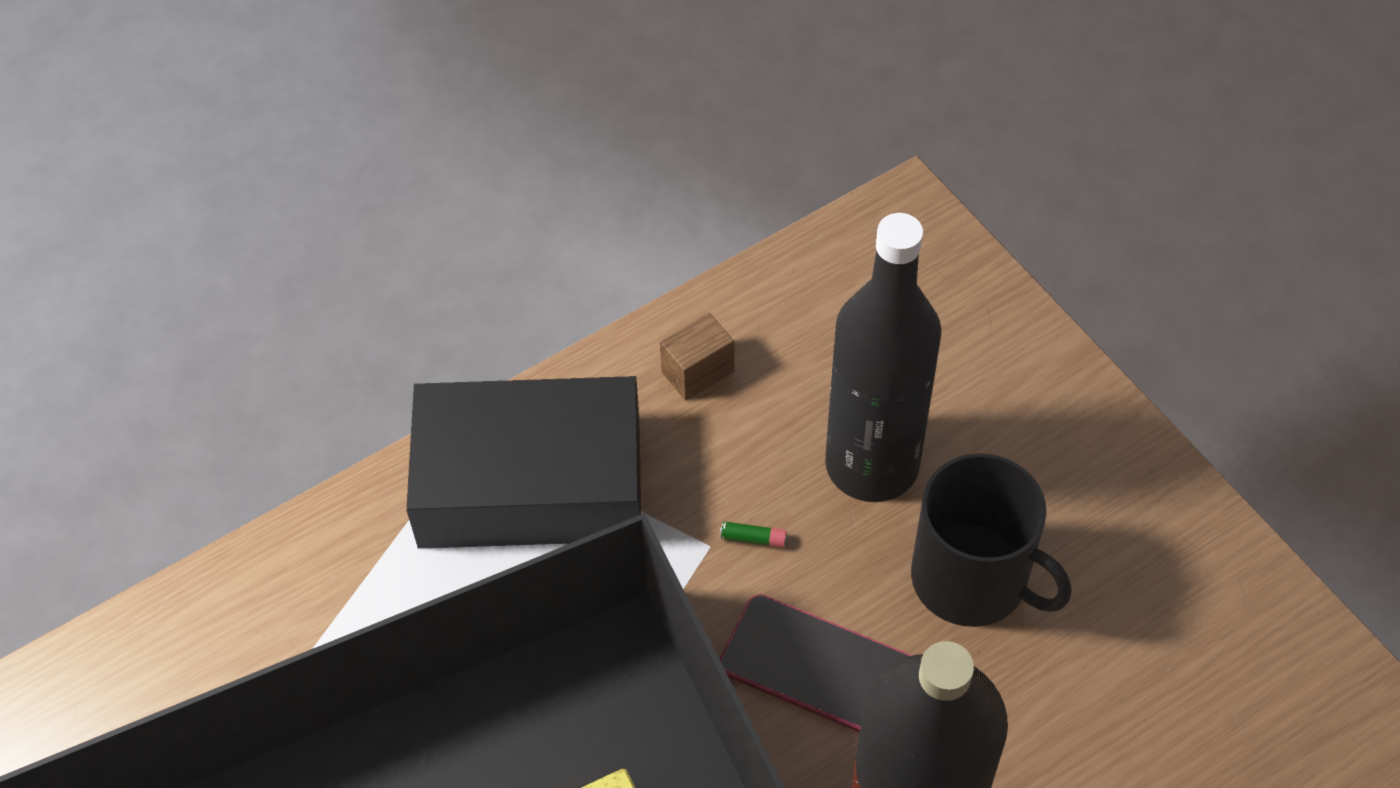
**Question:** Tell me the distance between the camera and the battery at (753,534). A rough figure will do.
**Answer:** 5 feet.

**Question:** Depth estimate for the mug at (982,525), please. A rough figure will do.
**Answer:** 5 feet.

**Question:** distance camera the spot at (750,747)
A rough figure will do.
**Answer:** 4 feet.

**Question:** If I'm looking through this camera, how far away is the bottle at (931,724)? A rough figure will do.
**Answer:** 4 feet.

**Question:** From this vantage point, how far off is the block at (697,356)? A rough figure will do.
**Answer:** 5 feet.

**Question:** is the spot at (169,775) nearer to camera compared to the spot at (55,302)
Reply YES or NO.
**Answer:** YES.

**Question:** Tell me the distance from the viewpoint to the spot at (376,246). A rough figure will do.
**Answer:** 8 feet.

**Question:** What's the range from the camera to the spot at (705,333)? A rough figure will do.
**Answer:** 5 feet.

